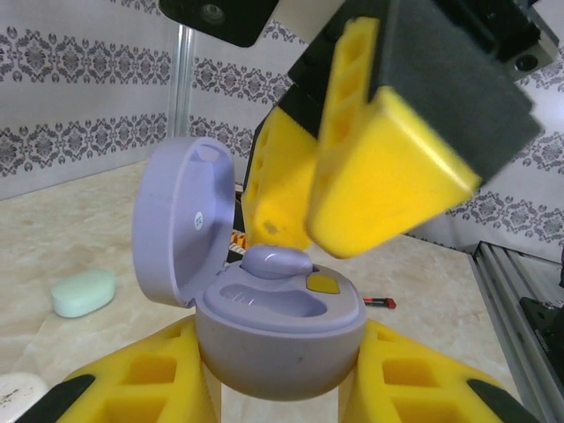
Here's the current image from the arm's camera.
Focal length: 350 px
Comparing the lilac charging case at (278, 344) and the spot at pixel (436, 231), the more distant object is the spot at pixel (436, 231).
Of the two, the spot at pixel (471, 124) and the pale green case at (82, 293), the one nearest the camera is the spot at pixel (471, 124).
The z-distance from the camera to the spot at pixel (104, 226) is 493 millimetres.
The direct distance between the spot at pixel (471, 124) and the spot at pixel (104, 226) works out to 507 millimetres.
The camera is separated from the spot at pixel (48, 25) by 504 millimetres.
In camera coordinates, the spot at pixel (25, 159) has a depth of 528 millimetres.
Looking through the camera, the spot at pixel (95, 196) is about 576 millimetres away.
